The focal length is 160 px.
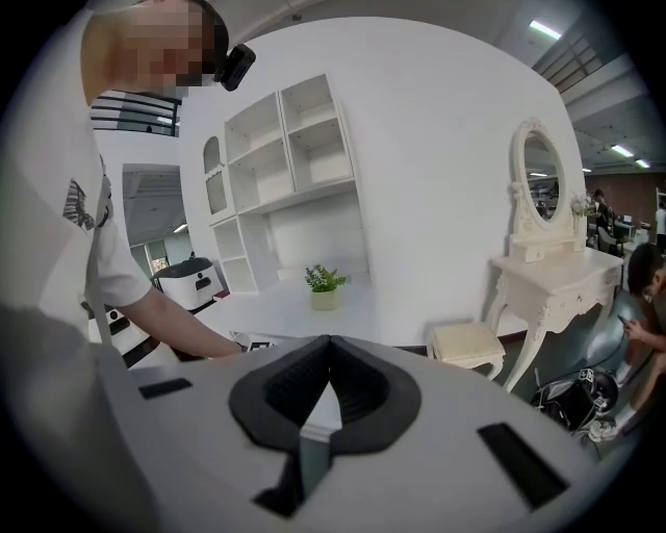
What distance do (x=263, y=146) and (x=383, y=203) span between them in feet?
2.416

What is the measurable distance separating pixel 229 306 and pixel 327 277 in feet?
2.122

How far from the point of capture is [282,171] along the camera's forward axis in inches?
36.99

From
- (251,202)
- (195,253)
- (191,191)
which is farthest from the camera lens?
(195,253)

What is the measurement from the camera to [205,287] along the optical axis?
1.195 meters

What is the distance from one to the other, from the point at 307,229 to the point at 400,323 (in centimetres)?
91.4

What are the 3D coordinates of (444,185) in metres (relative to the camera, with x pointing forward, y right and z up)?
(0.707, 0.621, 0.414)

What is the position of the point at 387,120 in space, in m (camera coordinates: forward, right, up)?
(0.685, 0.316, 0.800)

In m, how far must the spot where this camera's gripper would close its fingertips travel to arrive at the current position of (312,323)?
0.480

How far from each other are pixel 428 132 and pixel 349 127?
0.454 m

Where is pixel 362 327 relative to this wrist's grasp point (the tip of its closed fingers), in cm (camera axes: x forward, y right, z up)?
(37.1, 10.6, -16.0)

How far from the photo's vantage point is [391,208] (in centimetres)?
83.2

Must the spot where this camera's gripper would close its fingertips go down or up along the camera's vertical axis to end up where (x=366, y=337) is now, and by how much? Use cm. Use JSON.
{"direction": "down", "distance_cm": 17.0}

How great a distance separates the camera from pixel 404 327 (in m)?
1.007

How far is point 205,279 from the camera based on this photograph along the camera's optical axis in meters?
1.216

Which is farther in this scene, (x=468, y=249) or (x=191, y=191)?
(x=191, y=191)

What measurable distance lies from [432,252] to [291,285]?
2.918 ft

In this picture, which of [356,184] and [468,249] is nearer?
[356,184]

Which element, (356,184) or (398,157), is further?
(398,157)

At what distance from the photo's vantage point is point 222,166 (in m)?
0.756

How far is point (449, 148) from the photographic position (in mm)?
635

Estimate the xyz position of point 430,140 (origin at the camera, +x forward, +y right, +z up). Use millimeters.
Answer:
(654, 543, 669)

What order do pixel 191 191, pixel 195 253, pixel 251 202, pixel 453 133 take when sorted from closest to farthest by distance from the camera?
pixel 453 133 → pixel 251 202 → pixel 191 191 → pixel 195 253

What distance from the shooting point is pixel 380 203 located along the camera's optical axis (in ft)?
2.766

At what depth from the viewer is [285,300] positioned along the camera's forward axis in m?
0.786

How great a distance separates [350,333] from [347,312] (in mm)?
126

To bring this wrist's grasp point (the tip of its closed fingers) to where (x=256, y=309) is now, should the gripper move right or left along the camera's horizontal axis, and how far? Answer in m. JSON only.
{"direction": "left", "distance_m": 0.374}
